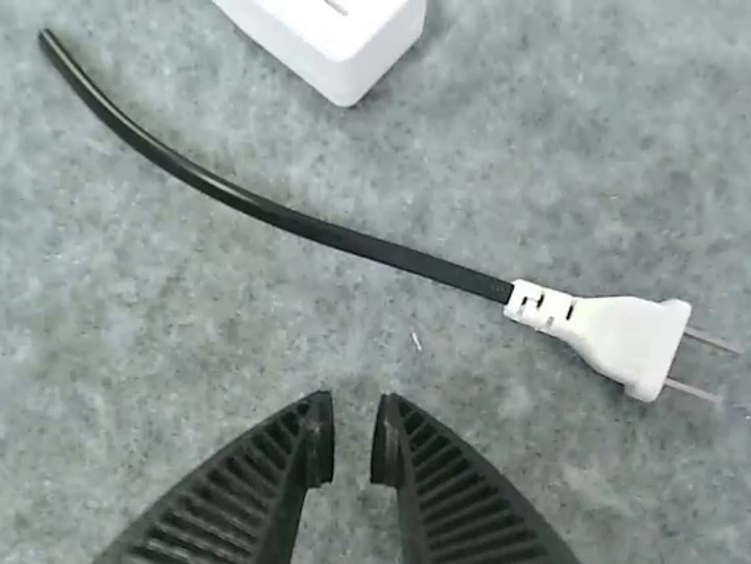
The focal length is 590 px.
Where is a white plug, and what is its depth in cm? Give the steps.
Position in the image: (627, 336)
Opposite edges: (615, 380), (626, 296)
Span in the image = sqrt((626 - 615)^2 + (380 - 296)^2) = 85 px
Actual span ≈ 1.9 cm
Depth = focal length * actual span / span in the image = 590 * 1.9 / 85 = 13.2 cm
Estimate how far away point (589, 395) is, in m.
0.15
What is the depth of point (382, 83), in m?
0.14
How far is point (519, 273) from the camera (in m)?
0.15
